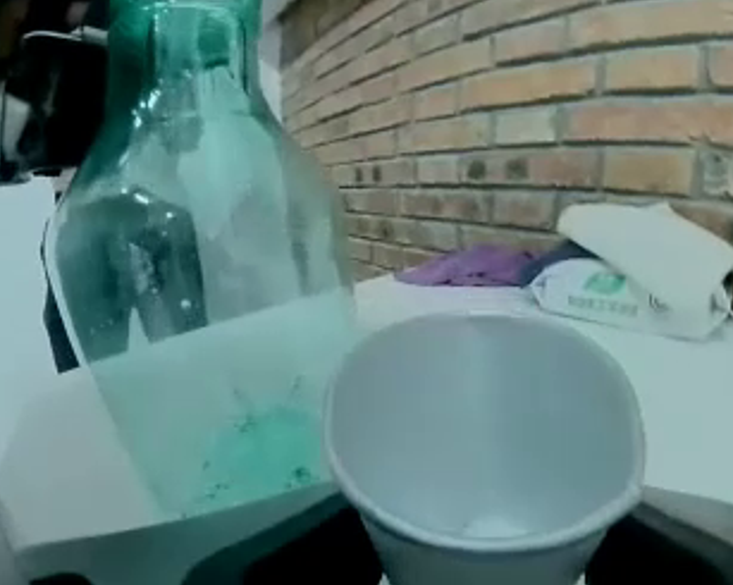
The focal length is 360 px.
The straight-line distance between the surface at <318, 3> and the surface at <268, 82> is 36.0 cm.
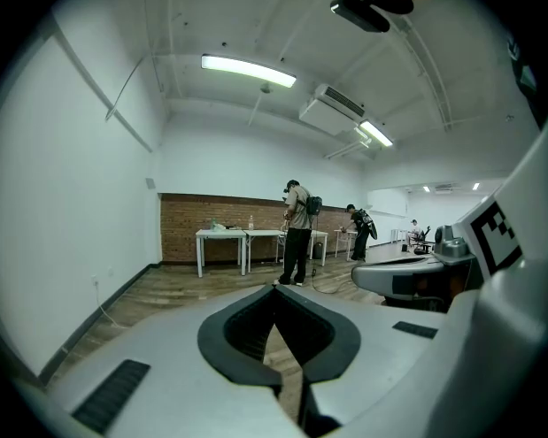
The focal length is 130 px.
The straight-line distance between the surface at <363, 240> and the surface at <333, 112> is 296.5 cm.
